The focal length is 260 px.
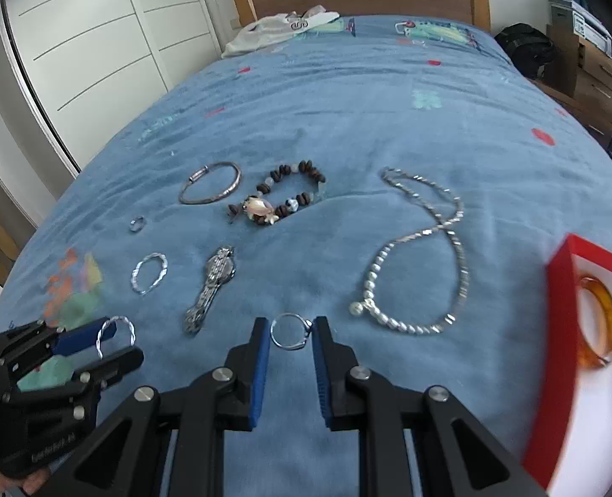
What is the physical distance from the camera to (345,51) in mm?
597

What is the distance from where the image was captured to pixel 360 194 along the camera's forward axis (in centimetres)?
19.8

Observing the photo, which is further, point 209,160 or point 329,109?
point 329,109

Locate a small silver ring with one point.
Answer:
(290,331)

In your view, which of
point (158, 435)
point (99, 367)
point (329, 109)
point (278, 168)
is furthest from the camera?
point (329, 109)

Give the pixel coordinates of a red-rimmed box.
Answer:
(557, 353)

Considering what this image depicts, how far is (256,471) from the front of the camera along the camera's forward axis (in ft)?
0.316

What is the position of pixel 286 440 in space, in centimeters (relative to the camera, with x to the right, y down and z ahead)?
(-0.9, 9.8, 10.6)

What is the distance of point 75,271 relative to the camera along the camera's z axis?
223 mm

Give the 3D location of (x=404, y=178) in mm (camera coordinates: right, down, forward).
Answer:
(83, -59, 202)

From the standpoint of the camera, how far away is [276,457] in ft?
0.329

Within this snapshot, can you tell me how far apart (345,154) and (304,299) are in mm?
149

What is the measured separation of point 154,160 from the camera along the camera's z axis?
0.327 meters

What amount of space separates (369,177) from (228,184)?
5.30 inches

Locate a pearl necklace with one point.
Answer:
(421, 260)

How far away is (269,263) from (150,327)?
0.105m

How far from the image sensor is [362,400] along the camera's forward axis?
0.224 ft

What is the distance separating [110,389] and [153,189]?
0.756 feet

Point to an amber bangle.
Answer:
(599, 323)

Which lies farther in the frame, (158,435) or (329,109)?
(329,109)

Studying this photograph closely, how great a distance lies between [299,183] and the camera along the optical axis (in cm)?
22.0
